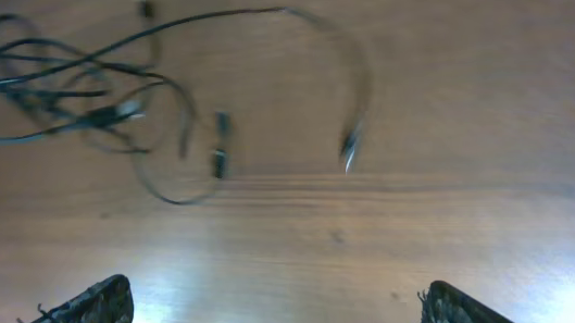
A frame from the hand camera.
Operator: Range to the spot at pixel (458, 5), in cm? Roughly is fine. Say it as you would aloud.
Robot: Thirty-three centimetres
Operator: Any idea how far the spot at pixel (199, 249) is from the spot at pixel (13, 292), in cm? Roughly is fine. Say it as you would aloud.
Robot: Forty-three centimetres
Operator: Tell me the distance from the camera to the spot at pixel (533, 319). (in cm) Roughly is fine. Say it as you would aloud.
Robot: Thirty-two centimetres
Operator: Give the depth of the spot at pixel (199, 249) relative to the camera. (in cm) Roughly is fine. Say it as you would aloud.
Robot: Forty-six centimetres
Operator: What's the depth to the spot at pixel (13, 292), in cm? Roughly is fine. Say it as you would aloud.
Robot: Sixty-two centimetres
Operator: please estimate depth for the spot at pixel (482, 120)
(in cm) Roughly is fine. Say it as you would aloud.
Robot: Thirty-three centimetres
